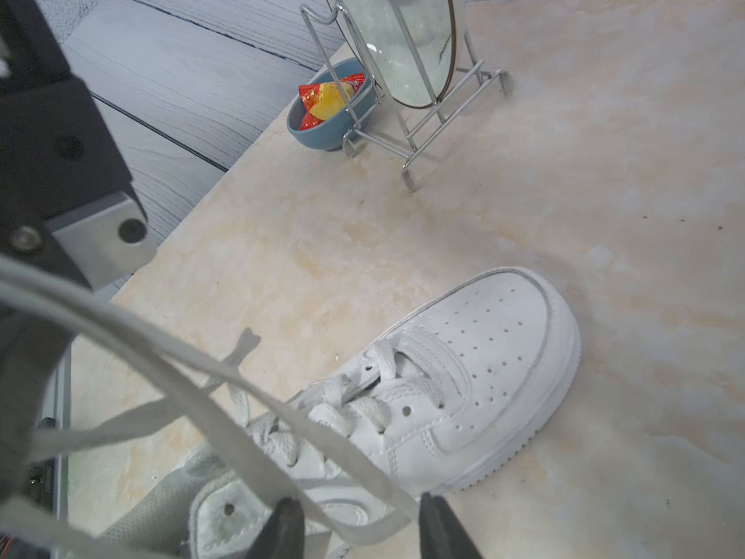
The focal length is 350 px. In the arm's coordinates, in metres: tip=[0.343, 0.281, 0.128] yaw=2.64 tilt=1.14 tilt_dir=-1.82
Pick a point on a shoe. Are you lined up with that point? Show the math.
Shoe: at (451, 390)
Where the gripper would land, going straight down: (472, 536)
Error right in the image ≈ 0.017 m, ignoring height (the point only appears left of the landing spot because of the viewpoint)
Error up in the image ≈ 0.044 m
Image right, in the arm's axes = (cos(yaw), sin(yaw)) = (cos(2.64), sin(2.64)) = (-0.877, 0.481)
Image up, in the arm's axes = (-sin(yaw), cos(yaw)) = (-0.481, -0.877)
Move = error right × image right + error up × image up = 0.017 × (-0.877, 0.481) + 0.044 × (-0.481, -0.877) = (-0.036, -0.030) m
Goal = tip + move = (0.343, 0.281) + (-0.036, -0.030) = (0.307, 0.251) m
Length of the move = √((-0.036)² + (-0.030)²) = 0.047 m
Lined up (within 0.02 m)? 0.047 ≥ 0.02, so no
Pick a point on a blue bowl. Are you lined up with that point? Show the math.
Blue bowl: at (322, 136)
Where the gripper would land, going straight down: (472, 536)
Error right in the image ≈ -0.096 m
Error up in the image ≈ 0.351 m
Image right, in the arm's axes = (cos(yaw), sin(yaw)) = (cos(2.64), sin(2.64)) = (-0.877, 0.481)
Image up, in the arm's axes = (-sin(yaw), cos(yaw)) = (-0.481, -0.877)
Move = error right × image right + error up × image up = -0.096 × (-0.877, 0.481) + 0.351 × (-0.481, -0.877) = (-0.085, -0.354) m
Goal = tip + move = (0.343, 0.281) + (-0.085, -0.354) = (0.258, -0.073) m
Length of the move = √((-0.085)² + (-0.354)²) = 0.364 m
Lined up (within 0.02 m)? 0.364 ≥ 0.02, so no
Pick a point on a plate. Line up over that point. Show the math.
Plate: at (427, 14)
Where the gripper would land, going straight down: (472, 536)
Error right in the image ≈ 0.044 m, ignoring height (the point only appears left of the landing spot because of the viewpoint)
Error up in the image ≈ 0.283 m
Image right, in the arm's axes = (cos(yaw), sin(yaw)) = (cos(2.64), sin(2.64)) = (-0.877, 0.481)
Image up, in the arm's axes = (-sin(yaw), cos(yaw)) = (-0.481, -0.877)
Move = error right × image right + error up × image up = 0.044 × (-0.877, 0.481) + 0.283 × (-0.481, -0.877) = (-0.175, -0.227) m
Goal = tip + move = (0.343, 0.281) + (-0.175, -0.227) = (0.168, 0.054) m
Length of the move = √((-0.175)² + (-0.227)²) = 0.287 m
Lined up to begin with (within 0.02 m)? 0.287 ≥ 0.02, so no
